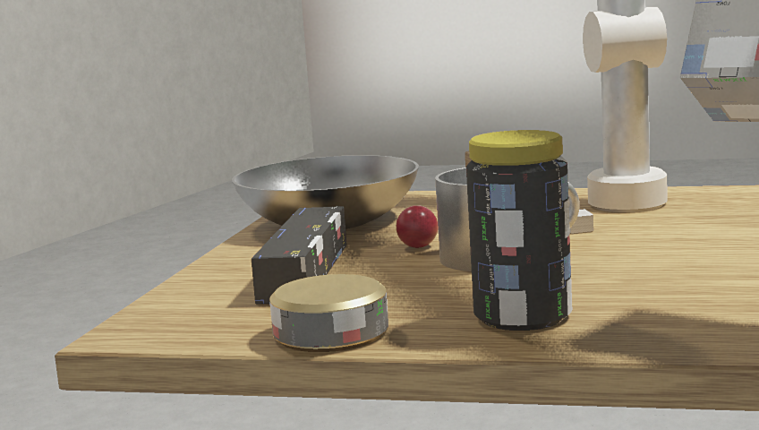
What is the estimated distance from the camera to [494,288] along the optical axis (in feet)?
2.667

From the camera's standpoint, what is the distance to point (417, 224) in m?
1.053

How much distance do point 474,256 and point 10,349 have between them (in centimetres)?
269.3

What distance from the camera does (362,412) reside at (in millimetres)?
2618

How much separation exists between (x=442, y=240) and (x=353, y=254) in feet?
0.337

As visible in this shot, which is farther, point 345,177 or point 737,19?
point 345,177

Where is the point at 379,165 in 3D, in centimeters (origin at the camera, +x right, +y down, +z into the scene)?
(0.1, -5.5, 127.1)

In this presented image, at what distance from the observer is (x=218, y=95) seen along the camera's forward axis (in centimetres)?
554.9

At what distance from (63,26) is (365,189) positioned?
3.752m

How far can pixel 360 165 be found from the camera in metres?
1.284

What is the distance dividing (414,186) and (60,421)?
2.738m

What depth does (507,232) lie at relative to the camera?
2.620ft

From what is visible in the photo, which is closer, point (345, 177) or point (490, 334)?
point (490, 334)

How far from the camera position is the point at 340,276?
0.862 metres

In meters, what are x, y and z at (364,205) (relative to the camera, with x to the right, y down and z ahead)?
(-0.015, -0.009, 1.128)

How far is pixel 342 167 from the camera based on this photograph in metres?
1.290

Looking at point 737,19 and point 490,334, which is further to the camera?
point 490,334
